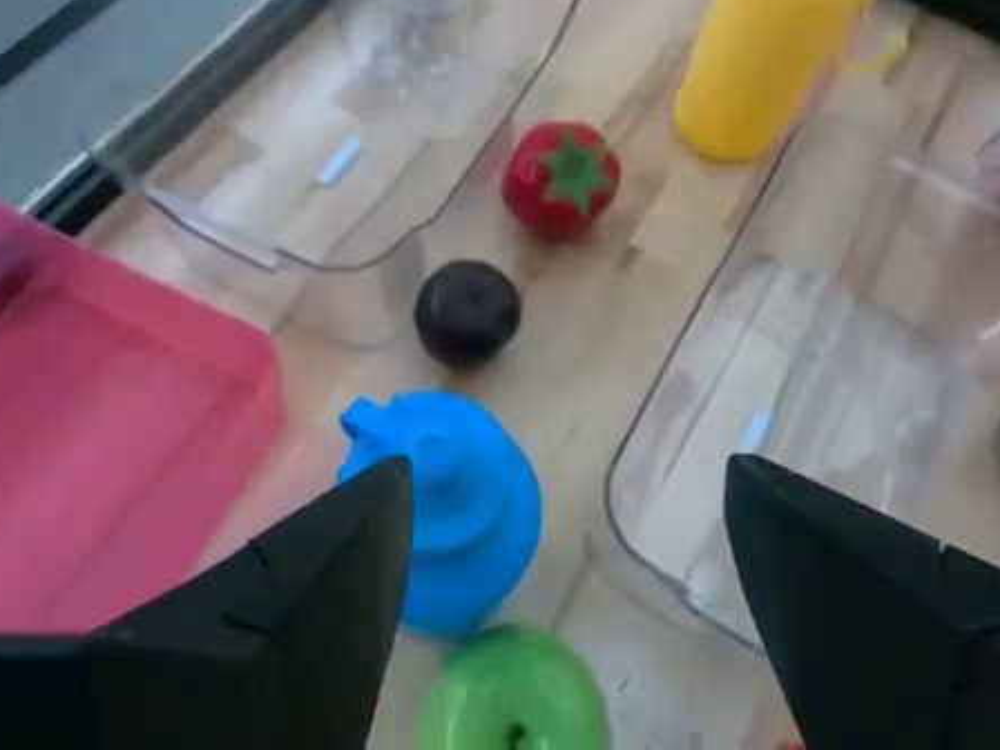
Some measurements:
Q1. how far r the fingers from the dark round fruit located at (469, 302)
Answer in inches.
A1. 10.4

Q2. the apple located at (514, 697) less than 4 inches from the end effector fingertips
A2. No

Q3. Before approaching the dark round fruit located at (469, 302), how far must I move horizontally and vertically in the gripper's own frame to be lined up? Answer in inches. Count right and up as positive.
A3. -1.2, -1.8

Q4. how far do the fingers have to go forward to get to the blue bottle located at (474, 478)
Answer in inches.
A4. 3.0

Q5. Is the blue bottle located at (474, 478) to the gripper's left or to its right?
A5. left

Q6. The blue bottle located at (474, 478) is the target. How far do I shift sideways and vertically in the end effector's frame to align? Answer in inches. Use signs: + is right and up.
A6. -0.8, -1.7

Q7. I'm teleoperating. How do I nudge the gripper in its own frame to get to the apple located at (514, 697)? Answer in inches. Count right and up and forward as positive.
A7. -0.3, -6.5, 4.8

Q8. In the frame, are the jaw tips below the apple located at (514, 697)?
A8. No

